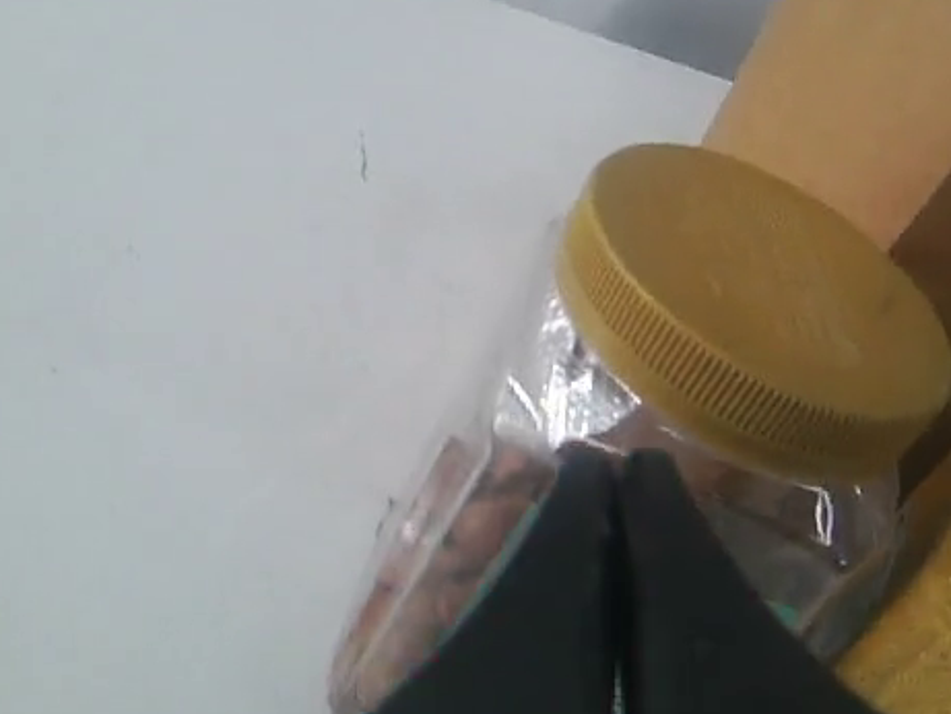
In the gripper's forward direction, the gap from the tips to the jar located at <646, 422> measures 7.1 cm.
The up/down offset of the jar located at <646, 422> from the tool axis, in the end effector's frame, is 2.7 cm down.
